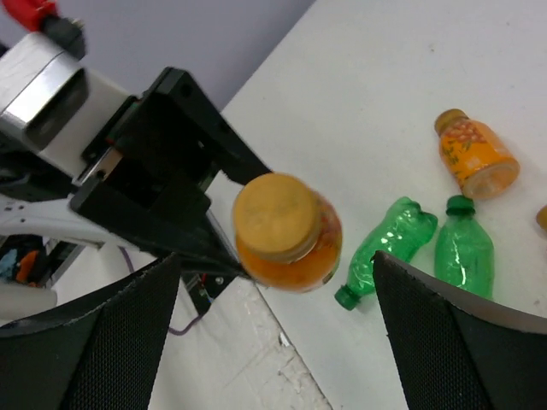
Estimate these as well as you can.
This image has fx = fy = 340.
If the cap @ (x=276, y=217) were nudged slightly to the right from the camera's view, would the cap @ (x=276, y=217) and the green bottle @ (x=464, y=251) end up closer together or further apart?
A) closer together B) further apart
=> A) closer together
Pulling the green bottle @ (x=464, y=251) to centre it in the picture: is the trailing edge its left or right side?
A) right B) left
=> A) right
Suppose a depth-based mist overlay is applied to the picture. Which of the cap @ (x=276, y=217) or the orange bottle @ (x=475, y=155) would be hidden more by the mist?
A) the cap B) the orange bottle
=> B) the orange bottle
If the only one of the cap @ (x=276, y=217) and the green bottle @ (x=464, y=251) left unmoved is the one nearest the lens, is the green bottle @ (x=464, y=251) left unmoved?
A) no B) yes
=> A) no
